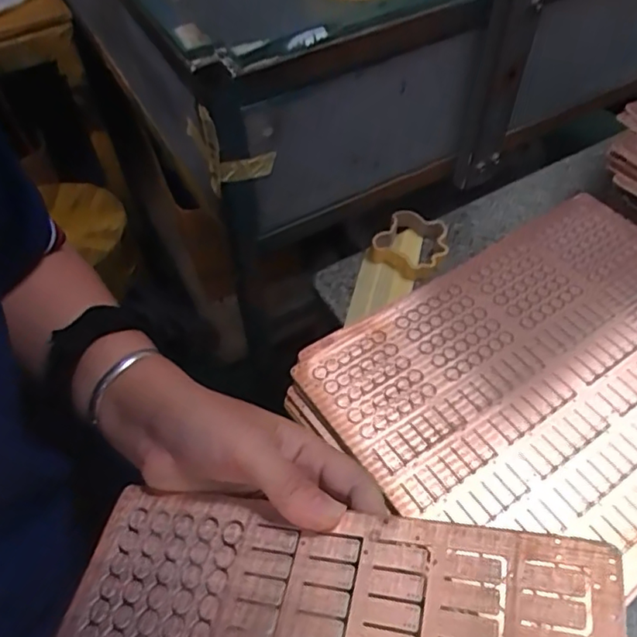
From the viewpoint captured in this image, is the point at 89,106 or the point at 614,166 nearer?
the point at 614,166

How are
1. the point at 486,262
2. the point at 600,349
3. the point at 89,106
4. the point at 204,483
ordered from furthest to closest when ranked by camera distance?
the point at 89,106
the point at 486,262
the point at 600,349
the point at 204,483

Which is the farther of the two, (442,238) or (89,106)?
(89,106)

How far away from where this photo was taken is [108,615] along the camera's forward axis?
276mm

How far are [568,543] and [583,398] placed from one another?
21.7cm

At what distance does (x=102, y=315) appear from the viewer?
13.75 inches

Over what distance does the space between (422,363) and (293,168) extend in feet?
0.655

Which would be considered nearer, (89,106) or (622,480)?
(622,480)

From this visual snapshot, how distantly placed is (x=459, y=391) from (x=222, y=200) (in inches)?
9.54

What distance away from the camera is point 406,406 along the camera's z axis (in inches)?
16.67

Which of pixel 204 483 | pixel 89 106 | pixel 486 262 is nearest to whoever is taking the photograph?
pixel 204 483

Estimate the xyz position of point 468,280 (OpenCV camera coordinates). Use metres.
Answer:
(0.125, -0.031, 0.486)

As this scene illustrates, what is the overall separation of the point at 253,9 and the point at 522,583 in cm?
83.8

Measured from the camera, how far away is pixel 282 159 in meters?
0.485

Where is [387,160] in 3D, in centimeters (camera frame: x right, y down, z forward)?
(6.4, -14.7, 54.0)

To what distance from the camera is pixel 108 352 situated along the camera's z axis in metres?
0.339

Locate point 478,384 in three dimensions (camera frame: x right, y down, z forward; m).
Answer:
(0.119, 0.049, 0.431)

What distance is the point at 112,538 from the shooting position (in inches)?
11.88

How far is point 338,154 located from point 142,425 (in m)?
0.299

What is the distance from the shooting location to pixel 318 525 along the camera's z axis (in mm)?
262

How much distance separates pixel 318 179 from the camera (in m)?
0.519

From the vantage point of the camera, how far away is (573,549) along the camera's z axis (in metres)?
0.228

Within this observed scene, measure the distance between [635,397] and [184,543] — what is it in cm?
33.2
